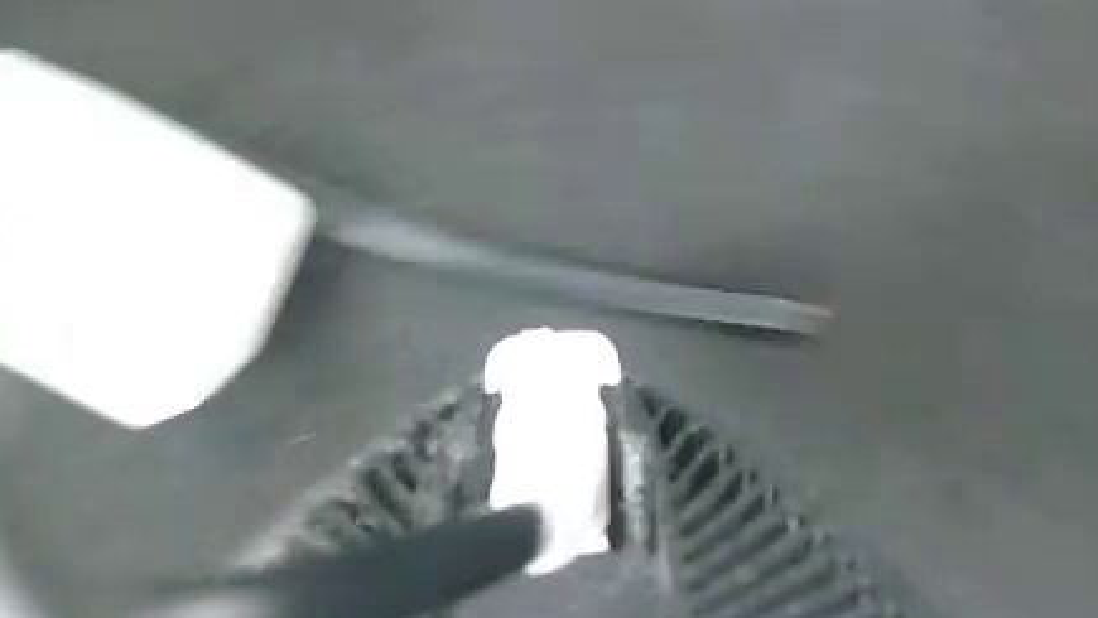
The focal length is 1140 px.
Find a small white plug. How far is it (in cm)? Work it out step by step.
Pixel: (549, 382)
Edge pixels: (493, 451), (609, 451)
Span in pixels = 609 − 493 = 116 px
Physical span ≈ 1.2 cm
Depth = focal length × physical span / span in pixels = 1140 × 1.2 / 116 = 11.8 cm
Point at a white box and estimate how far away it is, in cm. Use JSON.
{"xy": [69, 230], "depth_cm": 14.2}
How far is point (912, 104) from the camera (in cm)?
17.6
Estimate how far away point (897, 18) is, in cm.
17.4
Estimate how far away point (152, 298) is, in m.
0.144
